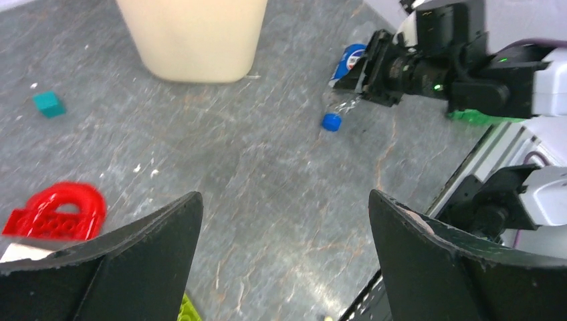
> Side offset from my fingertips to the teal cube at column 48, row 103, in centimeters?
Estimate: 33cm to the left.
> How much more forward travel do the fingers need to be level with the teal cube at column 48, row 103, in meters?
About 0.24m.
